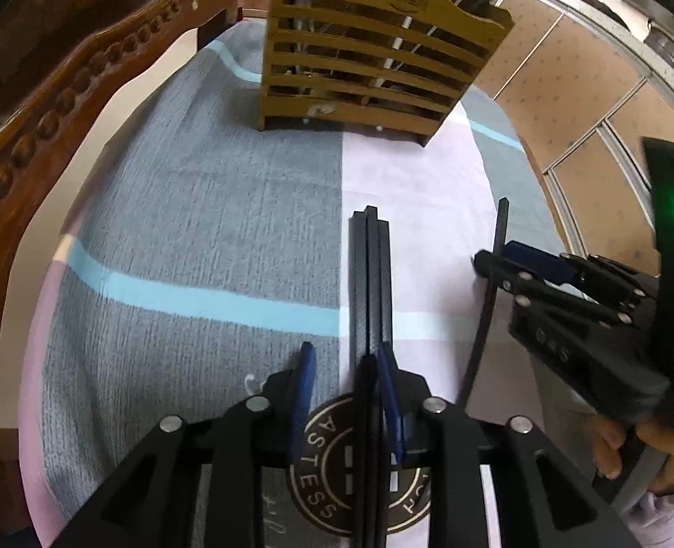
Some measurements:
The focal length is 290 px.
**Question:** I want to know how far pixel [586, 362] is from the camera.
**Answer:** I'd estimate 7.9 centimetres.

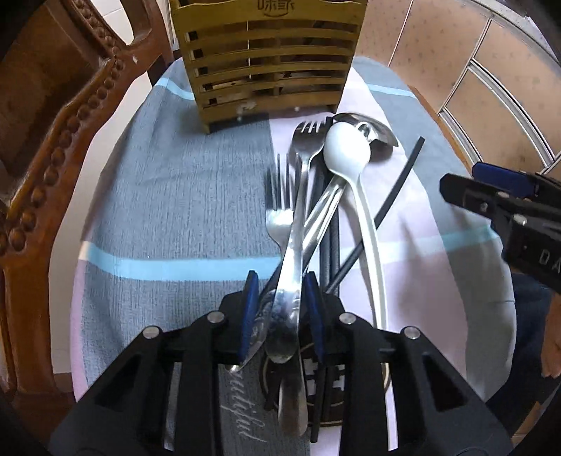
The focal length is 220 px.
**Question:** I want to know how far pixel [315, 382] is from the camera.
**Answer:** I'd estimate 9.2 centimetres.

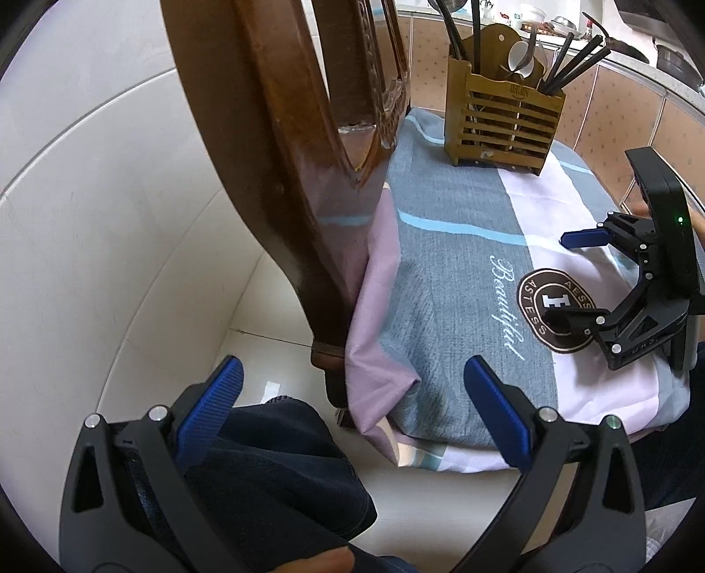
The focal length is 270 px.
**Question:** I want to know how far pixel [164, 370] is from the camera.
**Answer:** I'd estimate 42.6 centimetres.

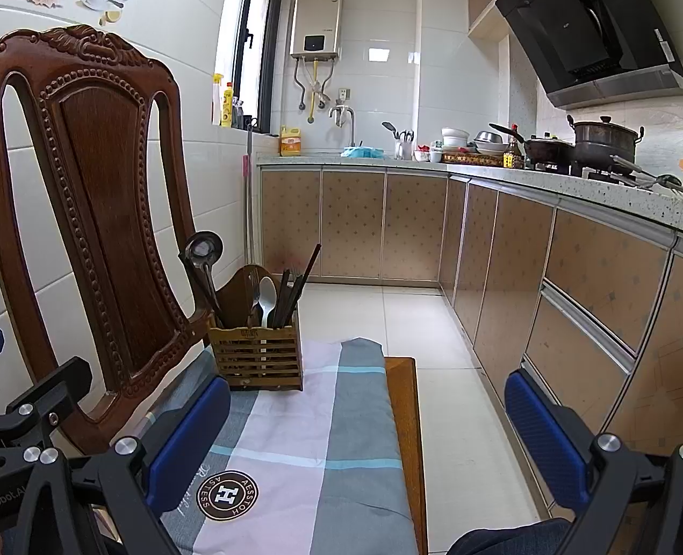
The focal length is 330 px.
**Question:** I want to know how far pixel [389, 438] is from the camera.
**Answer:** I'd estimate 40.5 centimetres.

